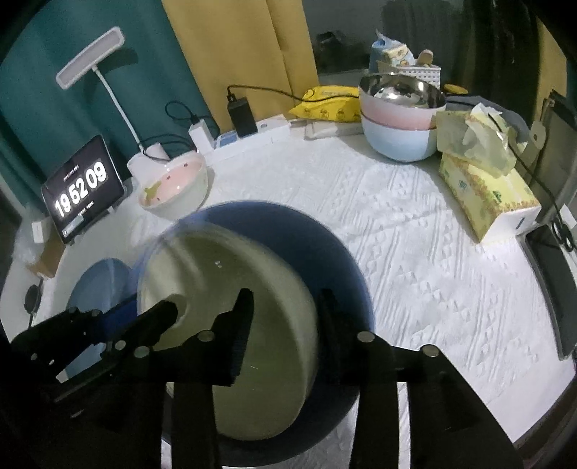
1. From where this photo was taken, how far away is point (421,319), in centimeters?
15.2 centimeters.
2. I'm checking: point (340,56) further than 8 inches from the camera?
Yes.
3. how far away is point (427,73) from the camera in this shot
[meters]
0.246 meters.
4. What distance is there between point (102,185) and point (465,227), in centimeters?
65.6 centimeters.
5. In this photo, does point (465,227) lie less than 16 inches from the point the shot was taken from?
Yes.
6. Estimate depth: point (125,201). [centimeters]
40.9 centimeters.
